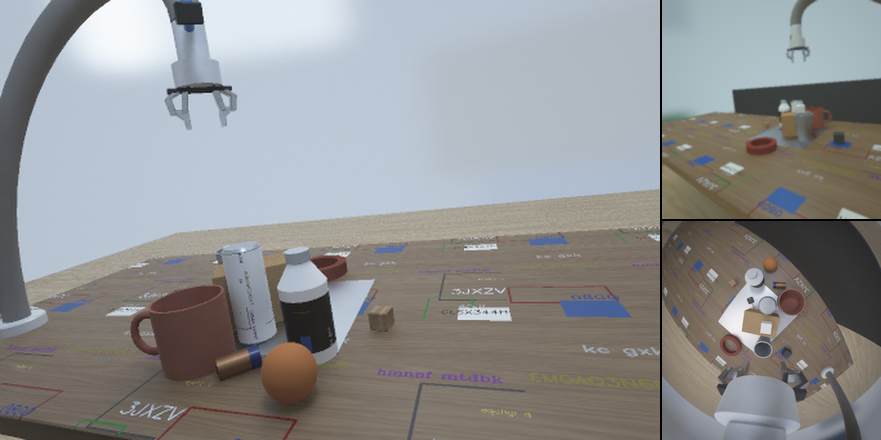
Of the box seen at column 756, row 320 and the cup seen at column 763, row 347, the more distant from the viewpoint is the cup.
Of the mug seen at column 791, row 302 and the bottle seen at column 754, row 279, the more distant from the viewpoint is the mug.
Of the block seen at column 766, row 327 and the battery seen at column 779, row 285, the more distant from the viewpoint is the battery.
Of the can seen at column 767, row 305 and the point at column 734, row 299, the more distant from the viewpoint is the point at column 734, row 299.
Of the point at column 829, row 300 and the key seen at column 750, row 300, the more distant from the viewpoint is the point at column 829, row 300.
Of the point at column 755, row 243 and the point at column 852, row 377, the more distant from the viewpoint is the point at column 852, row 377.
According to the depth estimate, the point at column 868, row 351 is 48.5 in from the camera.
